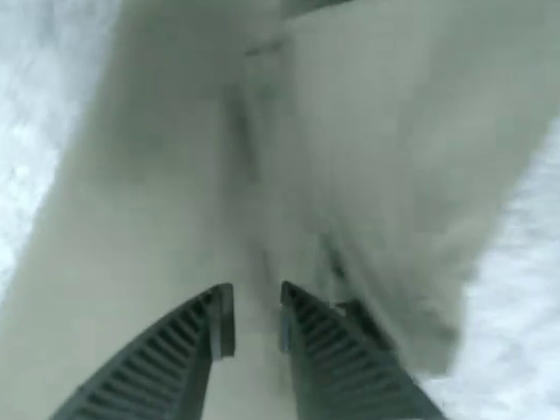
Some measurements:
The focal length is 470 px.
The z-distance from the camera to the spot at (342,330) is 10.9 centimetres.
The spot at (318,368) appears at a camera distance of 9.7 centimetres.
The camera's distance to the spot at (343,414) comes out to 8.5 centimetres.
